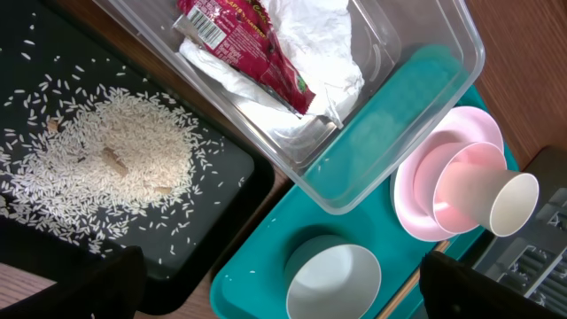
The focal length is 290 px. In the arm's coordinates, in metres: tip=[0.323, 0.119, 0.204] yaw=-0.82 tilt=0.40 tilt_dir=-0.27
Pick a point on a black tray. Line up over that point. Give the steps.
Black tray: at (34, 252)
Where the gripper would land: (213, 143)
Gap right in the picture ≈ -0.163 m
Gap up in the picture ≈ -0.088 m
Picture right, in the arm's axes = (cos(yaw), sin(yaw)) = (cos(-0.82), sin(-0.82)) = (0.682, -0.731)
Picture up, in the arm's axes = (-sin(yaw), cos(yaw)) = (0.731, 0.682)
Move = gap right × picture right + gap up × picture up = -0.163 × (0.682, -0.731) + (-0.088) × (0.731, 0.682) = (-0.175, 0.059) m
New position = tip + move = (0.323, 0.119) + (-0.175, 0.059) = (0.148, 0.178) m
Length of the move = √((-0.175)² + 0.059²) = 0.185 m
Lined up already (within 0.02 m)? 0.185 ≥ 0.02, so no
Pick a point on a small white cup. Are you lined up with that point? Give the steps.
Small white cup: at (493, 194)
Where the gripper would land: (213, 143)
Gap right in the picture ≈ 0.283 m
Gap up in the picture ≈ -0.055 m
Picture right, in the arm's axes = (cos(yaw), sin(yaw)) = (cos(-0.82), sin(-0.82)) = (0.682, -0.731)
Picture up, in the arm's axes = (-sin(yaw), cos(yaw)) = (0.731, 0.682)
Move = gap right × picture right + gap up × picture up = 0.283 × (0.682, -0.731) + (-0.055) × (0.731, 0.682) = (0.153, -0.244) m
New position = tip + move = (0.323, 0.119) + (0.153, -0.244) = (0.476, -0.125) m
Length of the move = √(0.153² + (-0.244)²) = 0.288 m
Lined up (within 0.02 m)? 0.288 ≥ 0.02, so no
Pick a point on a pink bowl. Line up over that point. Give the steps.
Pink bowl: at (479, 153)
Where the gripper would land: (213, 143)
Gap right in the picture ≈ 0.318 m
Gap up in the picture ≈ -0.023 m
Picture right, in the arm's axes = (cos(yaw), sin(yaw)) = (cos(-0.82), sin(-0.82)) = (0.682, -0.731)
Picture up, in the arm's axes = (-sin(yaw), cos(yaw)) = (0.731, 0.682)
Move = gap right × picture right + gap up × picture up = 0.318 × (0.682, -0.731) + (-0.023) × (0.731, 0.682) = (0.200, -0.248) m
New position = tip + move = (0.323, 0.119) + (0.200, -0.248) = (0.523, -0.129) m
Length of the move = √(0.200² + (-0.248)²) = 0.319 m
Lined up already (within 0.02 m)? 0.319 ≥ 0.02, so no
